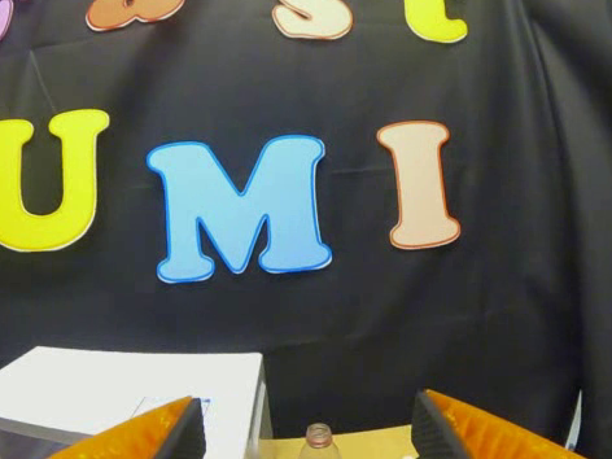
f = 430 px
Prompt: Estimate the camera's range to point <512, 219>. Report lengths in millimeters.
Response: approx. 851 millimeters

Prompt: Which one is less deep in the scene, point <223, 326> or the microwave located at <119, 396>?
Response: the microwave located at <119, 396>

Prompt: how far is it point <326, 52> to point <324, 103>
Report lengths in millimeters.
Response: approx. 132 millimeters

